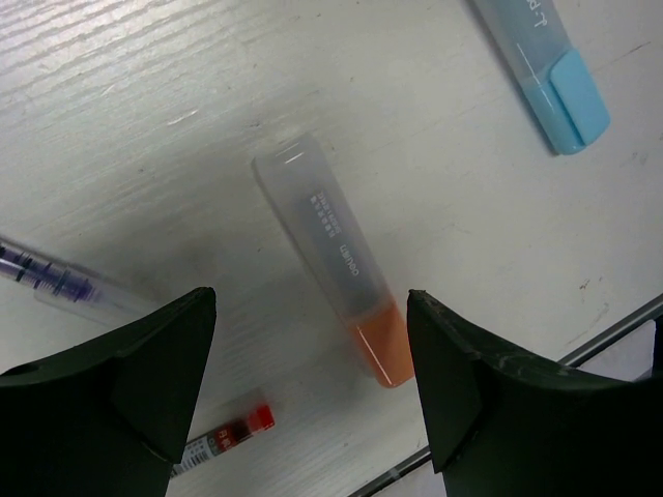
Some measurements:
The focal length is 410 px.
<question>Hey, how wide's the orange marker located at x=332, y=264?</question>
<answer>25 mm</answer>
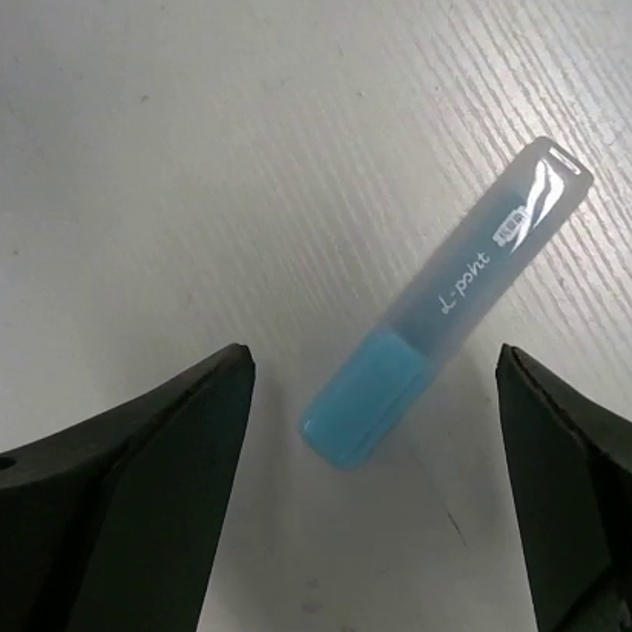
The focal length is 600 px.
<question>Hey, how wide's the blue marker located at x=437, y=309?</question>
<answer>23 mm</answer>
